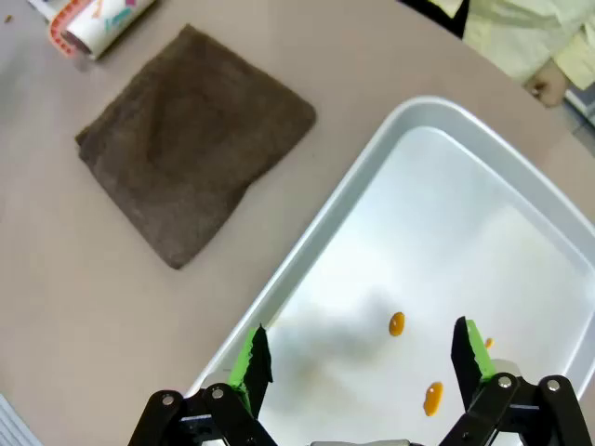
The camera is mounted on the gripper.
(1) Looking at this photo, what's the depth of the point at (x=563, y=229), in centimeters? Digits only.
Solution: 24.1
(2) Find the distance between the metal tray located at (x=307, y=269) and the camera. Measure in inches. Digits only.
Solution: 9.6
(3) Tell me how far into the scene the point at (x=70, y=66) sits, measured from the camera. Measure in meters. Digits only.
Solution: 0.285
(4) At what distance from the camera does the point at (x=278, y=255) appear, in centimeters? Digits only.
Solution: 24.6
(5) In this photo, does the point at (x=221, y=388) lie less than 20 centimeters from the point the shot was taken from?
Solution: Yes.
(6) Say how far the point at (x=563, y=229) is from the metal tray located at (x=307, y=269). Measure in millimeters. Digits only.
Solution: 240
